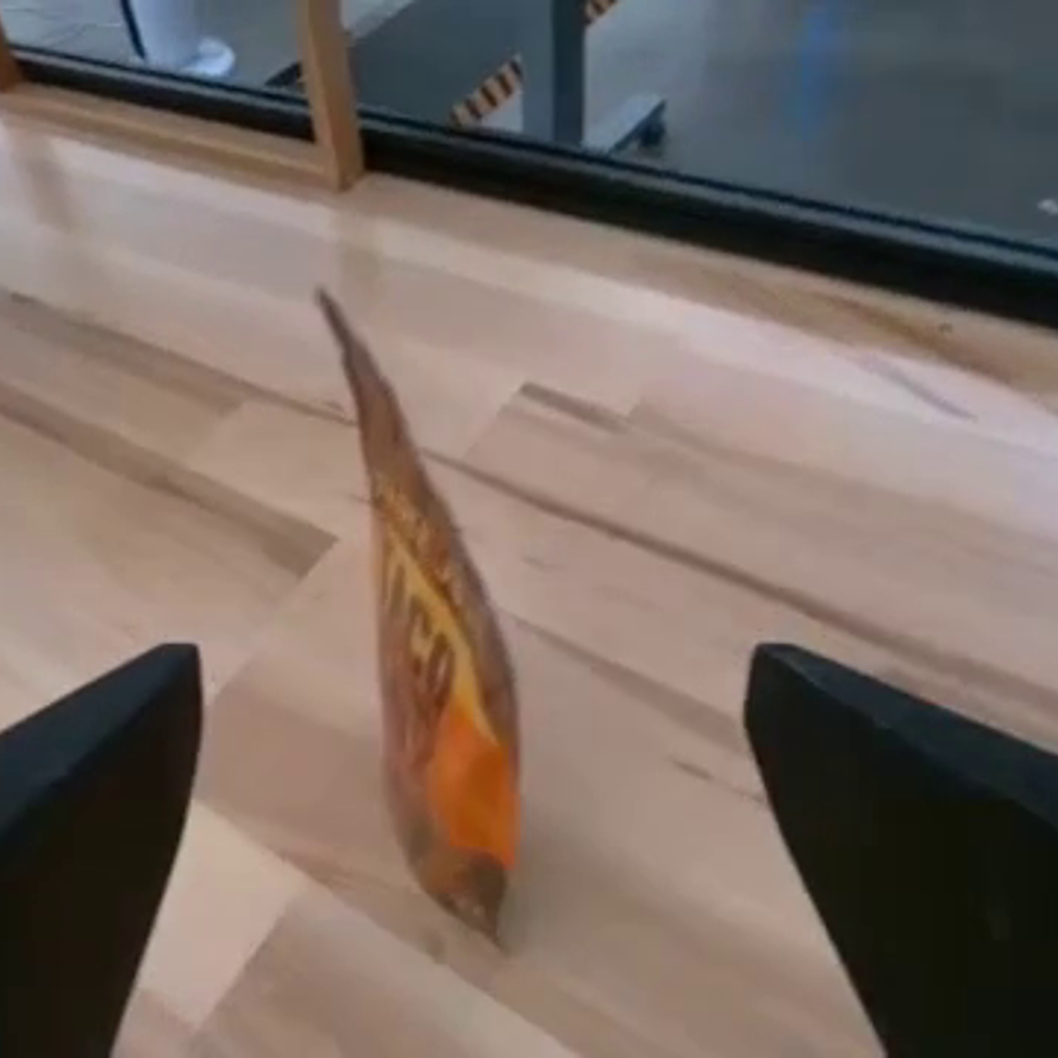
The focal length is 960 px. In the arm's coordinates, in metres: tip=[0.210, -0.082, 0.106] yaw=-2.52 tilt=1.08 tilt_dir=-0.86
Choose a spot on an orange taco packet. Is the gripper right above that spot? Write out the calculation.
Orange taco packet: pixel (451, 715)
Going straight down, the gripper lands at: (546, 992)
Offset right in the image ≈ -0.010 m
Offset up in the image ≈ 0.026 m
Image right, in the arm's axes = (cos(yaw), sin(yaw)) = (cos(-2.52), sin(-2.52)) = (-0.813, -0.582)
Image up, in the arm's axes = (-sin(yaw), cos(yaw)) = (0.582, -0.813)
Move = offset right × image right + offset up × image up = -0.010 × (-0.813, -0.582) + 0.026 × (0.582, -0.813) = (0.023, -0.015) m
Goal = tip + move = (0.210, -0.082) + (0.023, -0.015) = (0.233, -0.097) m
Distance to move = √(0.023² + (-0.015)²) = 0.027 m
Lined up (within 0.02 m)? 0.027 ≥ 0.02, so no
